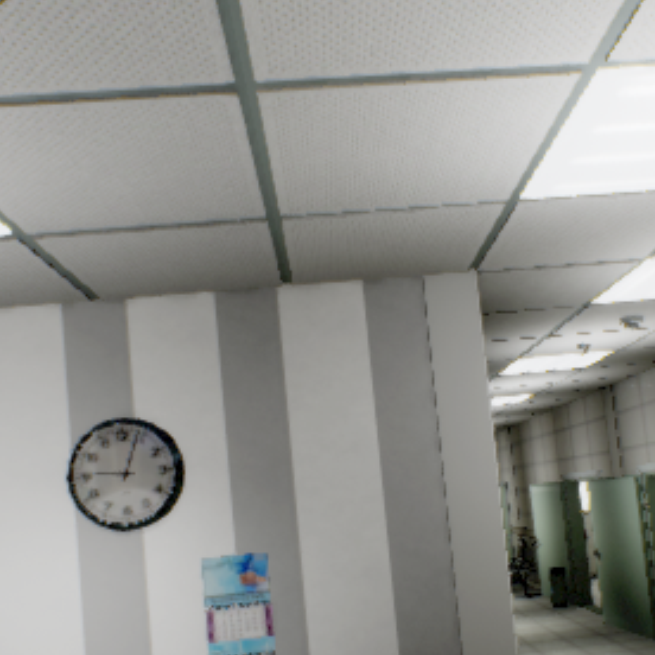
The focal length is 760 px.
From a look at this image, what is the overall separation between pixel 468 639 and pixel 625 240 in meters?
2.22

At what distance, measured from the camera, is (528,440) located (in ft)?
47.1

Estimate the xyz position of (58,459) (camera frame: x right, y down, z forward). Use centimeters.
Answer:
(-139, 71, 402)

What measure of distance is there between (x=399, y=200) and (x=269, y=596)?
2111mm

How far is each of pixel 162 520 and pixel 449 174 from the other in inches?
90.3

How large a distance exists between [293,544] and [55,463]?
4.27 feet

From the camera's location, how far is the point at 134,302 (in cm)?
421

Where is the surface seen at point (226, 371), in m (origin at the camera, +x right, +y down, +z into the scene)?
(-0.53, 0.26, 4.12)

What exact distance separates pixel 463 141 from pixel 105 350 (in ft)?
7.64

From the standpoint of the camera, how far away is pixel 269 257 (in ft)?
12.2

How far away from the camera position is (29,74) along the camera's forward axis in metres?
2.15

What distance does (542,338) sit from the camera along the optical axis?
248 inches

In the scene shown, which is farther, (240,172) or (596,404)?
(596,404)

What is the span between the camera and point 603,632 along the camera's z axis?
31.1 ft

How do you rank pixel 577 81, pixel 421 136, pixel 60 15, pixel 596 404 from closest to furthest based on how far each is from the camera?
pixel 60 15 → pixel 577 81 → pixel 421 136 → pixel 596 404

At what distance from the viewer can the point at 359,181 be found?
116 inches

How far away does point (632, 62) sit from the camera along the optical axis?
2.29 metres

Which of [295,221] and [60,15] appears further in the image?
[295,221]

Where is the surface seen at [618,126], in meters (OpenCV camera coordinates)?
(1.00, -0.67, 2.65)

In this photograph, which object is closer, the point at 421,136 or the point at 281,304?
the point at 421,136

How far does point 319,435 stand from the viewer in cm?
403

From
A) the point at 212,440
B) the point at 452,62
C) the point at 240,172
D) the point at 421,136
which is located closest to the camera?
the point at 452,62

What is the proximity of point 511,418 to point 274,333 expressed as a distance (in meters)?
10.2
